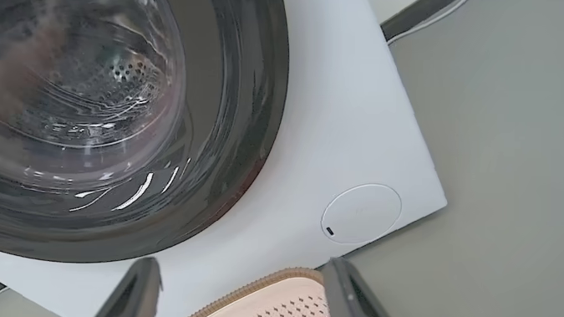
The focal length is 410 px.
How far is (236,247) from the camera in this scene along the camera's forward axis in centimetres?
53.9

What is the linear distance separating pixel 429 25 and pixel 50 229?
0.741 metres

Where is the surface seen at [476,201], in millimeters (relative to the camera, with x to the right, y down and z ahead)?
(235, 54, 528)

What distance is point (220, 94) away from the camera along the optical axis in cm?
39.5

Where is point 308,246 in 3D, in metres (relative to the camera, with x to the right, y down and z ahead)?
(0.036, 0.118, 0.554)

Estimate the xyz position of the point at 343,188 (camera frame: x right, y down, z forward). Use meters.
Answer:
(0.073, 0.037, 0.508)

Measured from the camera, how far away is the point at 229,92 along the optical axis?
396 millimetres

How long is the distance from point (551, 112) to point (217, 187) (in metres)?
0.420

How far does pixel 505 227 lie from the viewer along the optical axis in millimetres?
481

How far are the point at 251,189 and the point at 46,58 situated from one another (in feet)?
0.822

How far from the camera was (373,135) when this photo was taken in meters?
0.474

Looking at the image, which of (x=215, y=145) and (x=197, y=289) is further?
(x=197, y=289)

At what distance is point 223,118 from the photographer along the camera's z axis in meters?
0.409

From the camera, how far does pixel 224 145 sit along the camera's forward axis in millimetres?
423

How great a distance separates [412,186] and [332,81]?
0.577 feet

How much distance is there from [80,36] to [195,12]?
0.420 feet

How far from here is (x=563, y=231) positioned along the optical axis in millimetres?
439

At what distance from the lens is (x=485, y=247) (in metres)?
0.478

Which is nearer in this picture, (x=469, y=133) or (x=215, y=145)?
(x=215, y=145)

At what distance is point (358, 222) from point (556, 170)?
221 mm
